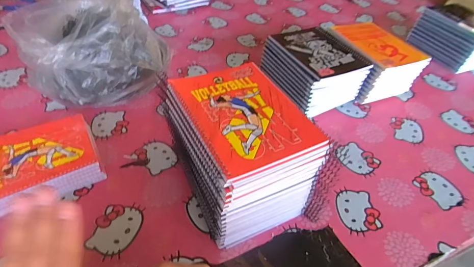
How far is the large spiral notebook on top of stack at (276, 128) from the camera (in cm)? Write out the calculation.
Edges: (168, 81), (327, 140)
Real span ≈ 23.5 cm
Span in pixels = √((327 − 168)² + (140 − 81)²) = 170 px
Focal length ≈ 300 px
Depth = focal length × real span ÷ span in pixels = 300 × 23.5 ÷ 170 = 41.5 cm
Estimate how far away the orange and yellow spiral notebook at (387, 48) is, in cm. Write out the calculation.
Edges: (331, 27), (430, 58)
Real span ≈ 24.9 cm
Span in pixels = √((430 − 331)² + (58 − 27)²) = 104 px
Depth = focal length × real span ÷ span in pixels = 300 × 24.9 ÷ 104 = 71.8 cm
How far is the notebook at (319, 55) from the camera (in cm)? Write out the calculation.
Edges: (267, 40), (372, 66)
Real span ≈ 25.1 cm
Span in pixels = √((372 − 267)² + (66 − 40)²) = 108 px
Depth = focal length × real span ÷ span in pixels = 300 × 25.1 ÷ 108 = 69.7 cm
